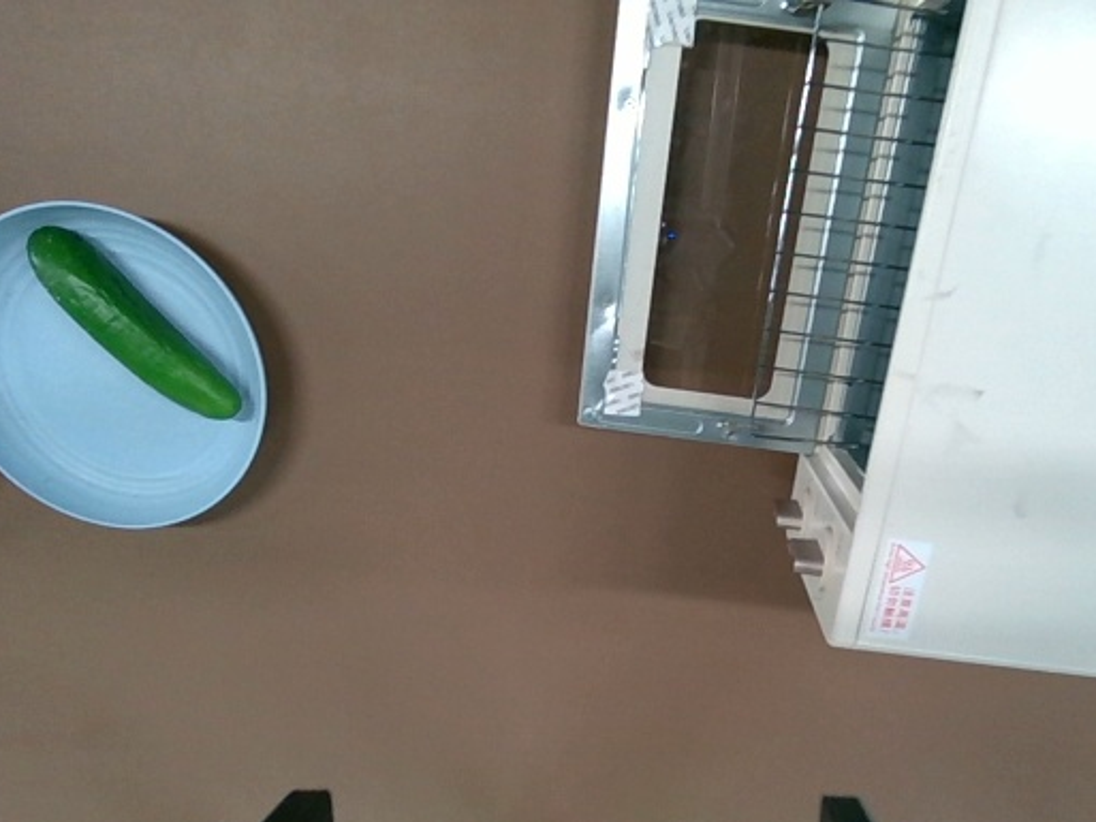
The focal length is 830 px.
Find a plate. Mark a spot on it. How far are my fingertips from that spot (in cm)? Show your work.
Where the fingertips would meet: at (592, 796), depth ≈ 15.5 cm
Plate: at (58, 415), depth ≈ 59.5 cm
Forward = object depth - fingertip depth = 59.5 - 15.5 = 44.0 cm
Right of the fingertips ≈ -41.8 cm
Down from the fingertips ≈ -12.5 cm
Distance = √(forward² + right² + down²) = √(44.0² + (-41.8)² + (-12.5)²) = 62.0 cm
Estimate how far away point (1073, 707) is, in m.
0.683
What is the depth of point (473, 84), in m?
0.528
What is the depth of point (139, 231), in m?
0.543
